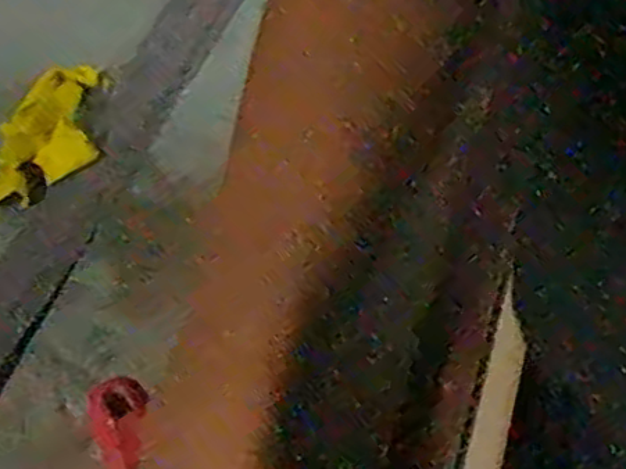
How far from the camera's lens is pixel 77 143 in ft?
1.566

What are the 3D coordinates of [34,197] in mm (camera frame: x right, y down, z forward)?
(-149, -20, 464)

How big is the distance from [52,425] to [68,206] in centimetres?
12.6

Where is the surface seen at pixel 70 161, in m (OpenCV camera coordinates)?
(-0.133, -0.040, 0.475)

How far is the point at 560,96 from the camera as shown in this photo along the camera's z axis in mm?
305

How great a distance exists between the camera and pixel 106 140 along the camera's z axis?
482 millimetres

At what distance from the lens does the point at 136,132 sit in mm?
487

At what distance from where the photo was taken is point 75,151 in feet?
1.560

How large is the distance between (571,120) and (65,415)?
24.6 centimetres

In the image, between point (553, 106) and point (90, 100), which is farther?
point (90, 100)

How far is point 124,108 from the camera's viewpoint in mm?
496

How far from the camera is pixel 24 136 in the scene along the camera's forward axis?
1.542ft

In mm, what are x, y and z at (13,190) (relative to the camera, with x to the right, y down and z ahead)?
(-160, -23, 462)

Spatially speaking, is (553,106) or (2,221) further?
(2,221)

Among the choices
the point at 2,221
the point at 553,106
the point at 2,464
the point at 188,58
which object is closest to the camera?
the point at 553,106

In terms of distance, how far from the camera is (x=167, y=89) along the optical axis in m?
0.508

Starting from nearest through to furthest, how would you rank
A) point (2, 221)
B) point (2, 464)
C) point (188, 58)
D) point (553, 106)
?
1. point (553, 106)
2. point (2, 464)
3. point (2, 221)
4. point (188, 58)

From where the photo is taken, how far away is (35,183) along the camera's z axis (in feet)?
1.531

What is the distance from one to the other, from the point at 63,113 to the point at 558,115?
288mm

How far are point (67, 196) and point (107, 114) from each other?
5.7cm

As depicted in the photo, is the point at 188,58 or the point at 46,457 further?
the point at 188,58

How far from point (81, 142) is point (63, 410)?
6.25 inches
